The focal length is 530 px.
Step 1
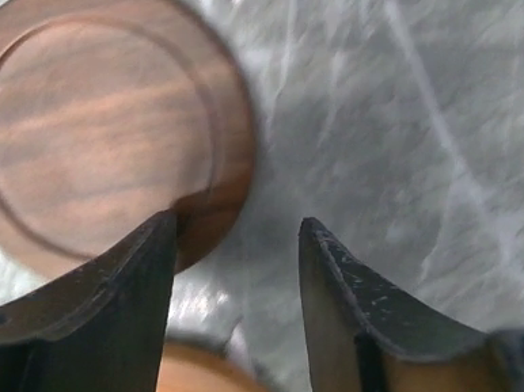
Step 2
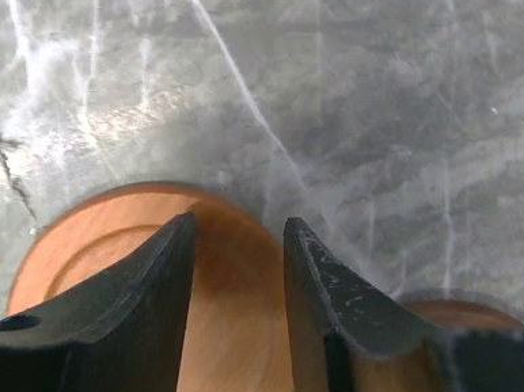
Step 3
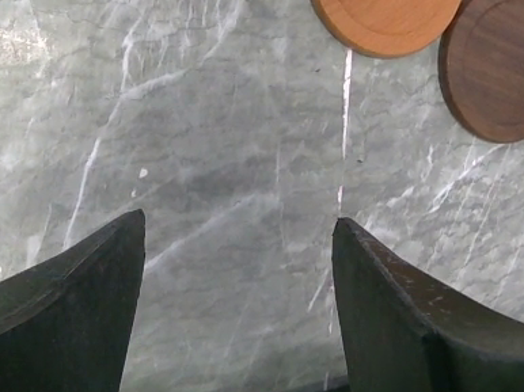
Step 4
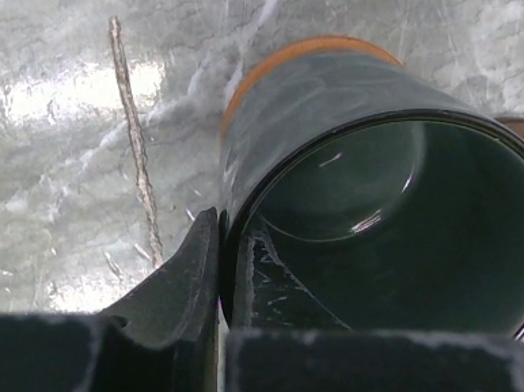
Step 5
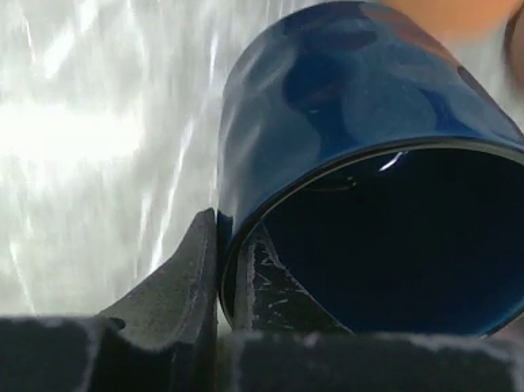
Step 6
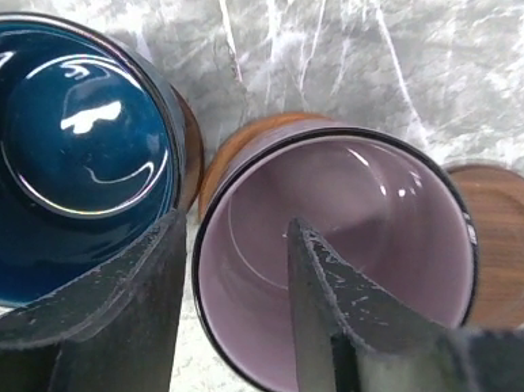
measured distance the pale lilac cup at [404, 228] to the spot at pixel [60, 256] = 135 millimeters
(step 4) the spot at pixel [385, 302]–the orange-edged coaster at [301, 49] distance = 106 millimeters
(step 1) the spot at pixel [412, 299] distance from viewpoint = 91 millimeters
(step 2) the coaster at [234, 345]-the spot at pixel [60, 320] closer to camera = The spot at pixel [60, 320]
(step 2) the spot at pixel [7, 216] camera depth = 159 millimeters
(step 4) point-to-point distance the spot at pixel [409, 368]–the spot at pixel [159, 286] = 66 millimeters
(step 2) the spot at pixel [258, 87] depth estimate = 153 millimeters
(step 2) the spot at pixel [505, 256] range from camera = 166 millimeters
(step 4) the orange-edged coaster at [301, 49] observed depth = 216 millimeters
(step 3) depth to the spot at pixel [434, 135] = 289 millimeters
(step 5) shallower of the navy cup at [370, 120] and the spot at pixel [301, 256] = The navy cup at [370, 120]
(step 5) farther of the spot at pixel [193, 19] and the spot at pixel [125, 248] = The spot at pixel [125, 248]
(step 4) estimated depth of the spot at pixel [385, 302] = 177 millimeters
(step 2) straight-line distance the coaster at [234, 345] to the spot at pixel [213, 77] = 79 millimeters
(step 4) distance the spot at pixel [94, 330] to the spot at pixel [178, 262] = 70 millimeters
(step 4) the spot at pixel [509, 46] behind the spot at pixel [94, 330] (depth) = 192 millimeters
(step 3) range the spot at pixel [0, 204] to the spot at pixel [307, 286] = 152 millimeters
